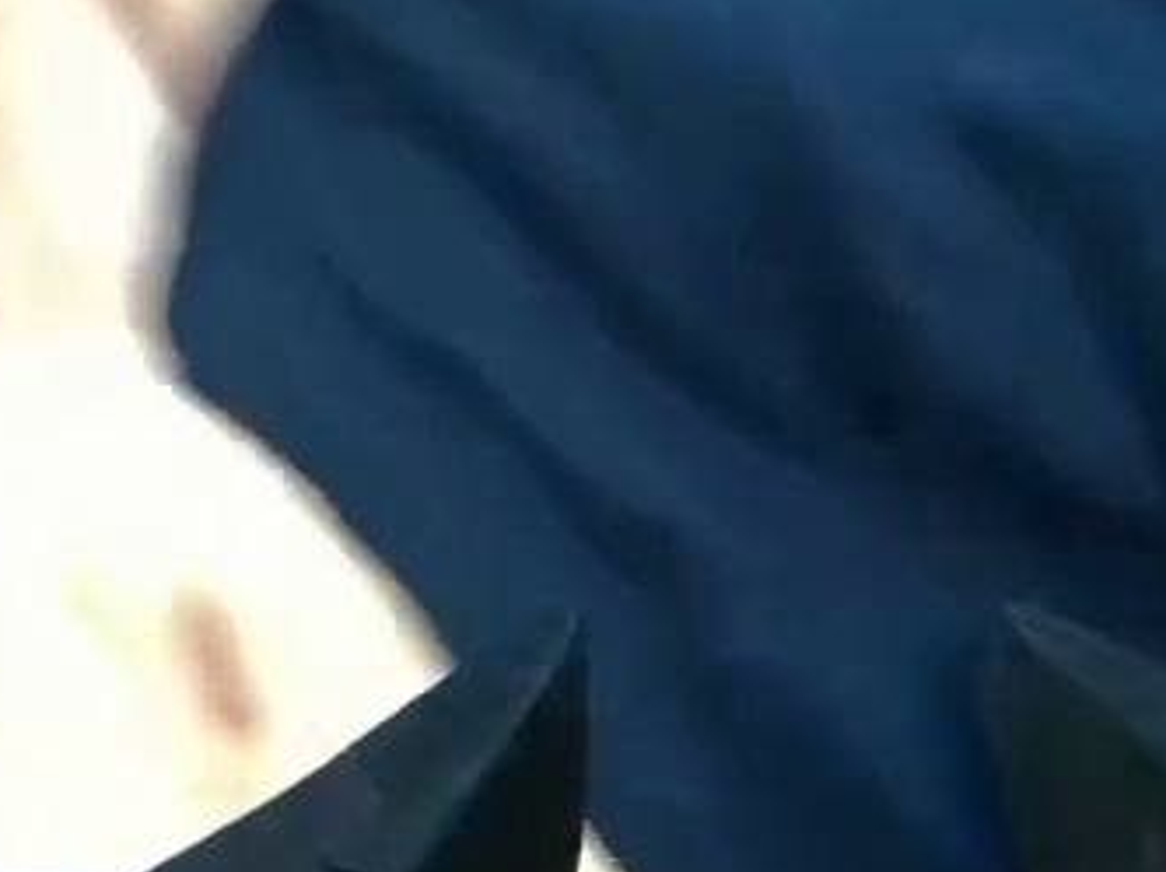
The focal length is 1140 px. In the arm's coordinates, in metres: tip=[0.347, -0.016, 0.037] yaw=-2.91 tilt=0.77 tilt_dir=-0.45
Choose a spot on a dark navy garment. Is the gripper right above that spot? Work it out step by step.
Dark navy garment: pixel (835, 267)
Spot straight below the gripper: (980, 632)
Error right in the image ~ -0.018 m
Error up in the image ~ 0.049 m
Image right, in the arm's axes = (cos(yaw), sin(yaw)) = (cos(-2.91), sin(-2.91)) = (-0.973, -0.230)
Image up, in the arm's axes = (-sin(yaw), cos(yaw)) = (0.230, -0.973)
Move = error right * image right + error up * image up = -0.018 * (-0.973, -0.230) + 0.049 * (0.230, -0.973) = (0.029, -0.044) m
Target = tip + move = (0.347, -0.016) + (0.029, -0.044) = (0.376, -0.060) m
Distance to move = sqrt(0.029**2 + (-0.044)**2) = 0.053 m
Lined up (within 0.02 m)? 0.053 >= 0.02, so no
